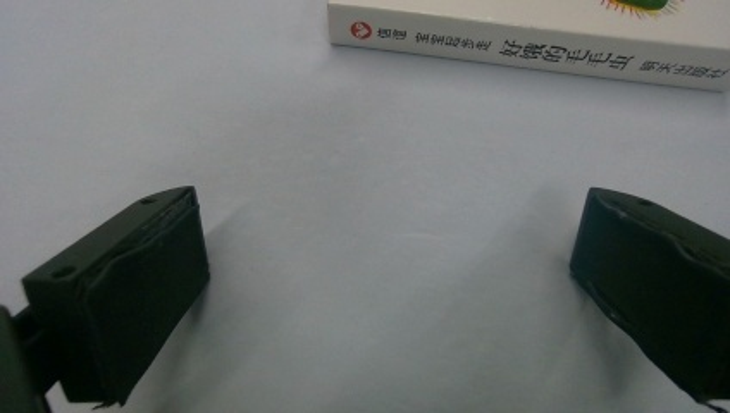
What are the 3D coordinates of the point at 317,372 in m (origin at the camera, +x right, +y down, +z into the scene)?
(-0.011, 0.039, 0.087)

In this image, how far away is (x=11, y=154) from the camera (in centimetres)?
10.8

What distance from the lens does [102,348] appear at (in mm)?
56

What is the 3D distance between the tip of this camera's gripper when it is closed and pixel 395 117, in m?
0.029

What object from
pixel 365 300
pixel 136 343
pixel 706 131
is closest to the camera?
pixel 136 343

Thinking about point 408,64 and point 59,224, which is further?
point 408,64

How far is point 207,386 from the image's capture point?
0.279ft

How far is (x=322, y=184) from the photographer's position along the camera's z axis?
0.346 ft

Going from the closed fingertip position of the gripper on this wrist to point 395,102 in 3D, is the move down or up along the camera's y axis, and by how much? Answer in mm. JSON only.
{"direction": "up", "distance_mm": 35}

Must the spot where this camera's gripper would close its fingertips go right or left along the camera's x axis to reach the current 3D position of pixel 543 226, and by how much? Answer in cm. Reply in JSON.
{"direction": "right", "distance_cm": 3.9}

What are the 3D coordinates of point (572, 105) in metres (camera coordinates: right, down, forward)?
(0.066, -0.032, 0.118)

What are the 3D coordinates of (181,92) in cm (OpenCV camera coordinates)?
(-5.8, -3.6, 11.8)

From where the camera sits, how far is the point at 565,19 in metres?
0.110

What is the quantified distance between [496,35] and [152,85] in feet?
0.358

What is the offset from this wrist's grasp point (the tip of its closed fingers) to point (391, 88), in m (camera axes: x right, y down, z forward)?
(-0.001, -0.040, 0.008)

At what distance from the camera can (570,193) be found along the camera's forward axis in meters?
0.106

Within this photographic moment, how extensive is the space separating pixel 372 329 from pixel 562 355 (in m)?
0.046

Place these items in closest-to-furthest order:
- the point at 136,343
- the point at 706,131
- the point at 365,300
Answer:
the point at 136,343, the point at 365,300, the point at 706,131

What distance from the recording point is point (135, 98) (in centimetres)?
11.7

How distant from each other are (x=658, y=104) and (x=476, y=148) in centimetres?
6.4

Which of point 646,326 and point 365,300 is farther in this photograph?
point 365,300

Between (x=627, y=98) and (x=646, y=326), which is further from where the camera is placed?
(x=627, y=98)

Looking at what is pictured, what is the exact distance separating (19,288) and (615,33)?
176mm

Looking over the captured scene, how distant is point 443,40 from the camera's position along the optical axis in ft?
0.385

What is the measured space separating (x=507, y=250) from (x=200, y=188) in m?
0.086

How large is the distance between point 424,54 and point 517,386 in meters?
0.101

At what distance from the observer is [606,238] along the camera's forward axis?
0.238 ft
